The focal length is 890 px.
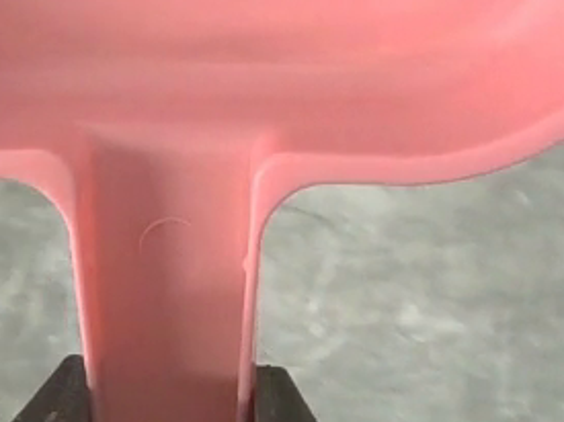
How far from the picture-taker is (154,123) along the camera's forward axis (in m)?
0.125

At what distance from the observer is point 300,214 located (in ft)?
1.095

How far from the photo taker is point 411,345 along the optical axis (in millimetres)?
325

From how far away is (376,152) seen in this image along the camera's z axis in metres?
0.121

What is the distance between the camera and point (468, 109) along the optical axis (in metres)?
0.129

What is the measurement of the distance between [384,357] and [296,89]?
0.206 meters

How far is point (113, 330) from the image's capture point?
4.96 inches

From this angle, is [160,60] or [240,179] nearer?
[240,179]

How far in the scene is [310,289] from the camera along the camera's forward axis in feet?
1.105

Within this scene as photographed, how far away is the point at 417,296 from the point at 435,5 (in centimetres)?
18.8

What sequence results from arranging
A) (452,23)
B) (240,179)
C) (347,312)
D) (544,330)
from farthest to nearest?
(347,312) > (544,330) > (452,23) > (240,179)

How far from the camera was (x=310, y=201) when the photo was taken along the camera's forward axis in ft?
1.087

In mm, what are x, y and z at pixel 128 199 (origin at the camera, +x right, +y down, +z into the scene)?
(-22, -1, 123)

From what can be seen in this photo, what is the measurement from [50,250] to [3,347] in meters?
0.058

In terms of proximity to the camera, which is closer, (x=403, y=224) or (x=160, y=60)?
(x=160, y=60)

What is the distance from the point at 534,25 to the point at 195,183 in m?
0.057

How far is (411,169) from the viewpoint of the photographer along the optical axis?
12.1 cm

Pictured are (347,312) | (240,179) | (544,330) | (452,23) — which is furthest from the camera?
(347,312)

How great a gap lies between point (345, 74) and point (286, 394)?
0.052 m

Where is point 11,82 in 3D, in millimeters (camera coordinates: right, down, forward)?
(-43, -20, 139)

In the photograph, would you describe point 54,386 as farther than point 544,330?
No

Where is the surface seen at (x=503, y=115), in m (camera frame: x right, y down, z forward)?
(0.030, -0.013, 0.125)

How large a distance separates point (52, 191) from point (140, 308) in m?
0.021
